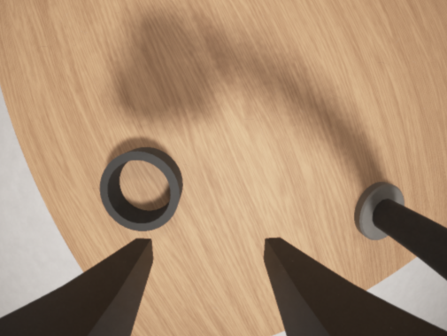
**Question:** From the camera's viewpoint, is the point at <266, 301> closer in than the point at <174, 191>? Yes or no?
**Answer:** No.

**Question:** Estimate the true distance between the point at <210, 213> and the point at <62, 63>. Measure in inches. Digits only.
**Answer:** 11.5

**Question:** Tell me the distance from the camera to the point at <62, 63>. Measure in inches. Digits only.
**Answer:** 12.0

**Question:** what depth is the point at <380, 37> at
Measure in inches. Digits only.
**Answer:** 12.8

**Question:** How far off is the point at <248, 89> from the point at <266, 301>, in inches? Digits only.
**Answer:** 12.6

